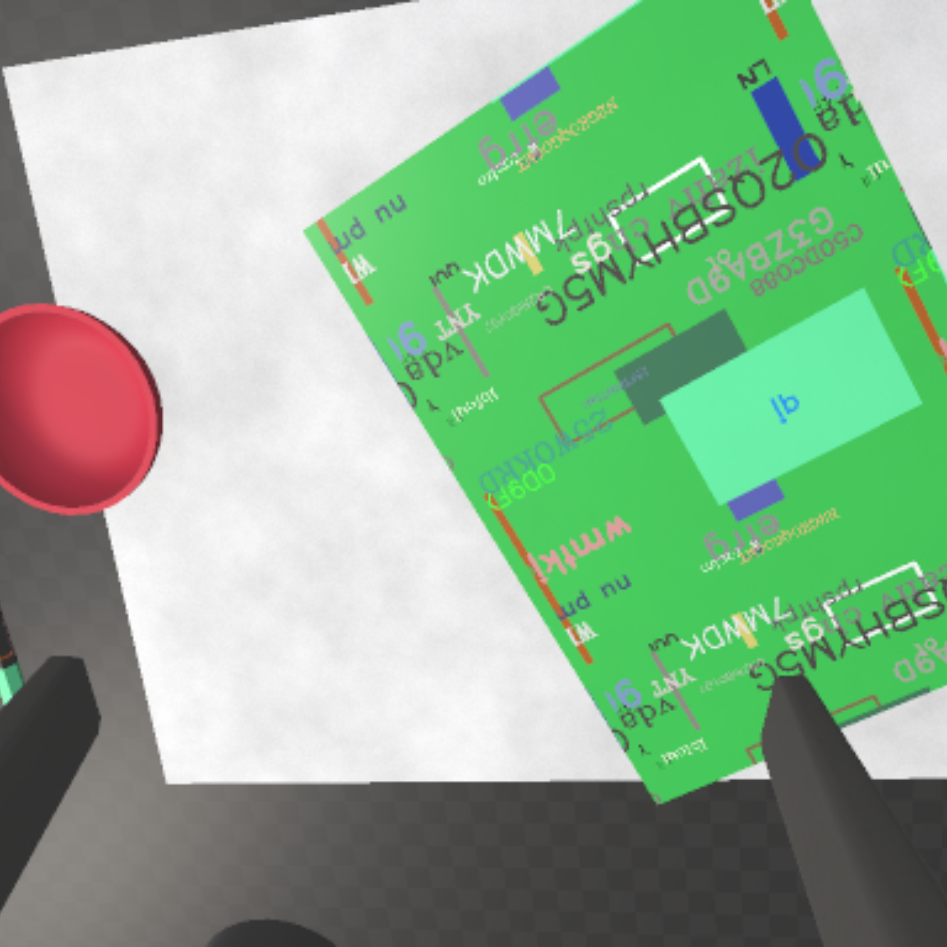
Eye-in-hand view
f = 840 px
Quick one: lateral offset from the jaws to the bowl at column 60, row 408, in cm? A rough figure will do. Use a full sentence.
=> Measured sideways from the fingers, the position of the bowl is 17cm to the left.
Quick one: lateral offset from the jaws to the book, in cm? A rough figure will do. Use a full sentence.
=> Measured sideways from the fingers, the position of the book is 8cm to the right.
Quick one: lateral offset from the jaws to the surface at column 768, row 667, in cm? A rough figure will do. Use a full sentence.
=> Measured sideways from the fingers, the position of the surface at column 768, row 667 is 10cm to the right.
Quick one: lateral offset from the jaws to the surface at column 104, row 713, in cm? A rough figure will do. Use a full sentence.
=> Measured sideways from the fingers, the position of the surface at column 104, row 713 is 17cm to the left.
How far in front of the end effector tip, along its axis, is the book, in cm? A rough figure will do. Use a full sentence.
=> Projected onto the approach axis, the distance from the fingertips to the book comes to 16cm.
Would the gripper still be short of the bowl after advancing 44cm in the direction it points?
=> nope
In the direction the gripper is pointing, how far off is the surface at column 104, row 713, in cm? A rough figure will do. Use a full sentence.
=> The gripper's remaining advance to be level with the surface at column 104, row 713 is 18cm.
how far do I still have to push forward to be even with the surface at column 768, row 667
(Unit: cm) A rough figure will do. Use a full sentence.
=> To be level with the surface at column 768, row 667, the gripper must still advance 13cm.
